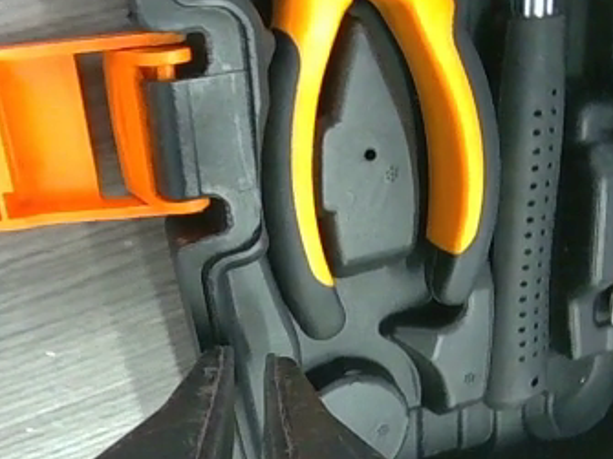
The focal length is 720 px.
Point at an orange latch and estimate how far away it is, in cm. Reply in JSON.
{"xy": [13, 97], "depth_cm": 14.3}
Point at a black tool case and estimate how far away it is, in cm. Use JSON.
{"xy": [399, 372], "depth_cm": 19.3}
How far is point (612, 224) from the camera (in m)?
0.186
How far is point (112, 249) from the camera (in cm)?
16.9
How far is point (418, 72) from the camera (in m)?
0.154
